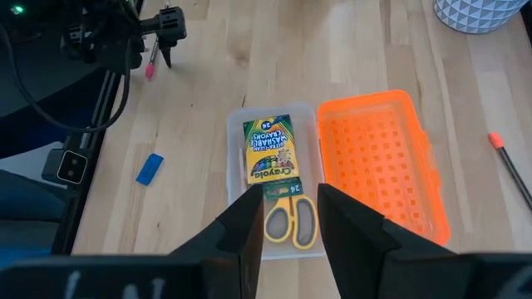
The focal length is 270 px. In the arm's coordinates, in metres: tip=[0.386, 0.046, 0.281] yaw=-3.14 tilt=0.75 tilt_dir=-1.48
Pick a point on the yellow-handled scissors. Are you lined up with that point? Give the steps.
Yellow-handled scissors: pixel (290, 218)
Going straight down, the gripper lands at: (290, 240)
Error right in the picture ≈ 0.001 m
Error up in the picture ≈ 0.029 m
Picture right, in the arm's axes = (cos(yaw), sin(yaw)) = (cos(-3.14), sin(-3.14)) = (-1.000, -0.002)
Picture up, in the arm's axes = (-sin(yaw), cos(yaw)) = (0.002, -1.000)
Move = error right · picture right + error up · picture up = 0.001 · (-1.000, -0.002) + 0.029 · (0.002, -1.000) = (-0.001, -0.029) m
New position = tip + move = (0.386, 0.046) + (-0.001, -0.029) = (0.385, 0.017) m
Distance to move = √((-0.001)² + (-0.029)²) = 0.029 m
Lined up (within 0.02 m)? 0.029 ≥ 0.02, so no
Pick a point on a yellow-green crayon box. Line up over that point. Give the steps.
Yellow-green crayon box: pixel (270, 149)
Going straight down, the gripper lands at: (290, 240)
Error right in the picture ≈ -0.024 m
Error up in the picture ≈ 0.118 m
Picture right, in the arm's axes = (cos(yaw), sin(yaw)) = (cos(-3.14), sin(-3.14)) = (-1.000, -0.002)
Picture up, in the arm's axes = (-sin(yaw), cos(yaw)) = (0.002, -1.000)
Move = error right · picture right + error up · picture up = -0.024 · (-1.000, -0.002) + 0.118 · (0.002, -1.000) = (0.024, -0.118) m
New position = tip + move = (0.386, 0.046) + (0.024, -0.118) = (0.410, -0.072) m
Distance to move = √(0.024² + (-0.118)²) = 0.120 m
Already lined up (within 0.02 m)? 0.120 ≥ 0.02, so no
